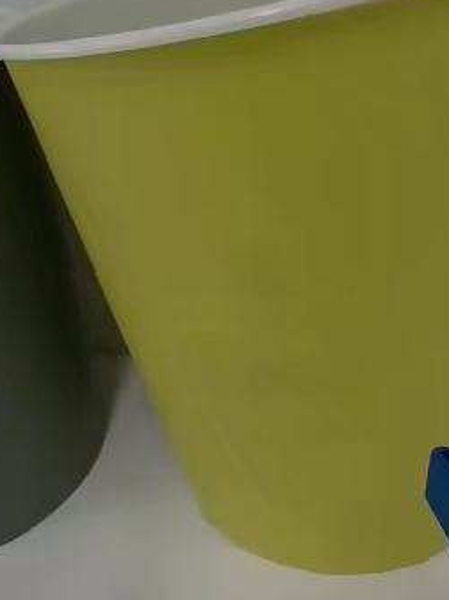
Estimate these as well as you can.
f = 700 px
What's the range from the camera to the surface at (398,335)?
229 mm
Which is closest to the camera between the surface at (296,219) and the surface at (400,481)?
the surface at (296,219)
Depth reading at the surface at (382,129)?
185 mm
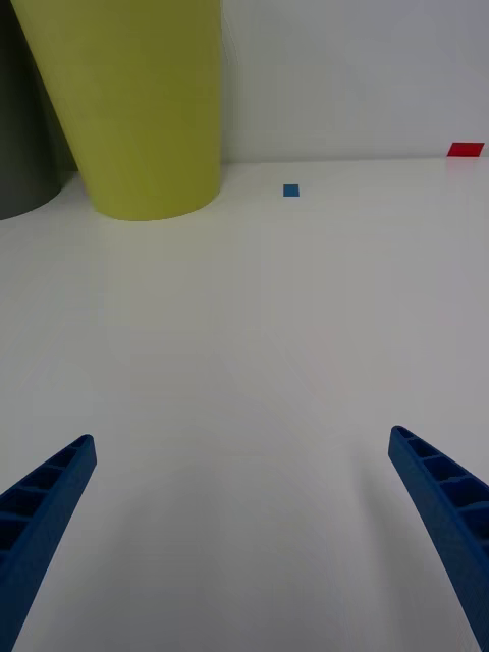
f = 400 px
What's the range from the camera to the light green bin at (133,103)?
358 mm
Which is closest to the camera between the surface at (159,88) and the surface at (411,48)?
the surface at (159,88)
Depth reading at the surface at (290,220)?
428 mm
